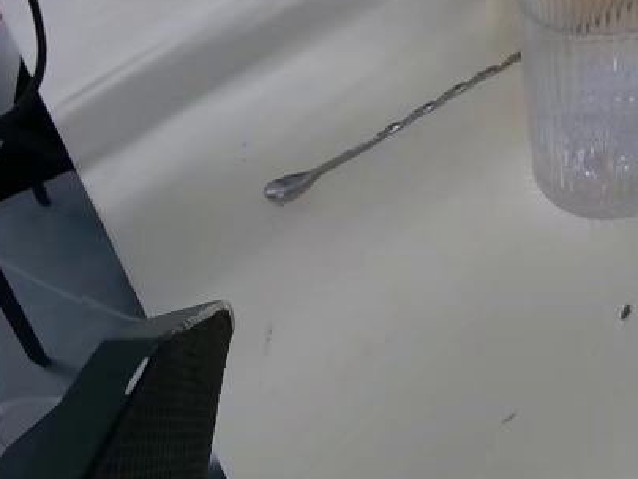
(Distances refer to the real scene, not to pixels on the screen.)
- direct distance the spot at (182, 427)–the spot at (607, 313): 19.9cm
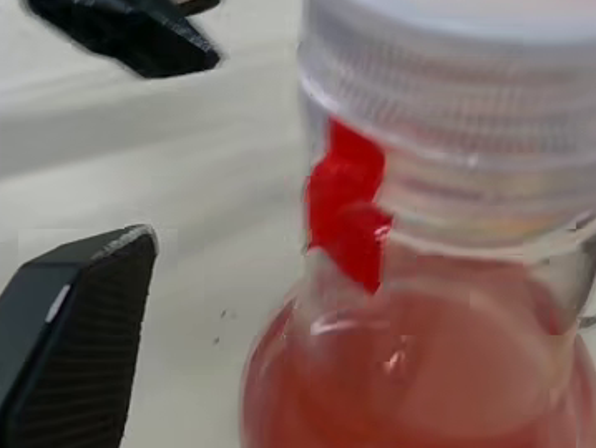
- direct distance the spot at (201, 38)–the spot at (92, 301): 10.9cm
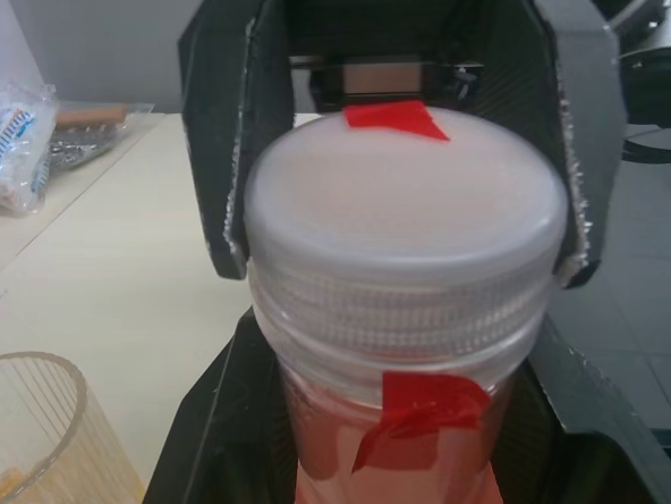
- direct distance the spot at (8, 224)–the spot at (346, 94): 43.9cm
